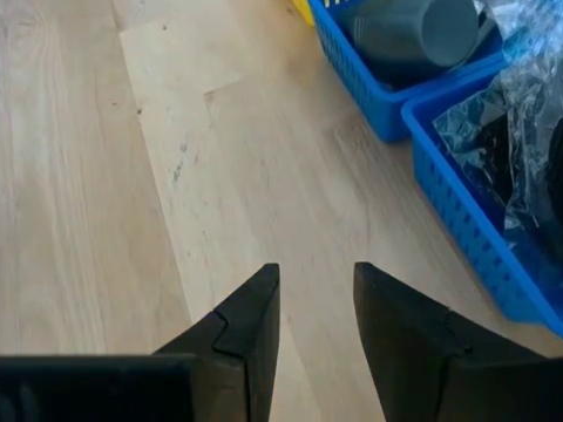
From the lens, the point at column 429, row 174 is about 18.5 cm away.
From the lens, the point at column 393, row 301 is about 7.8 cm away.
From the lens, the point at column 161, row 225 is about 22.6 cm away.
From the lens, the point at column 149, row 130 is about 25.9 cm away.
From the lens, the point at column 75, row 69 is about 29.5 cm away.
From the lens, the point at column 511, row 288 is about 15.0 cm away.
